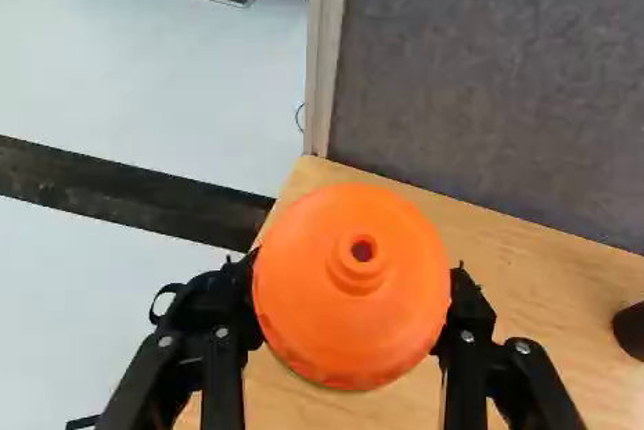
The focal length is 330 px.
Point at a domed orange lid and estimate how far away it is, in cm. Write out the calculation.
Position in the image: (351, 290)
Opposite edges: (351, 185), (351, 389)
Span in pixels = 389 - 185 = 204 px
True span ≈ 6.9 cm
Depth = focal length * true span / span in pixels = 330 * 6.9 / 204 = 11.2 cm
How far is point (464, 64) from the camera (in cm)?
42.9
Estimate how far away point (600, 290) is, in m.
0.51
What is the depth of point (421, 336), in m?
0.11
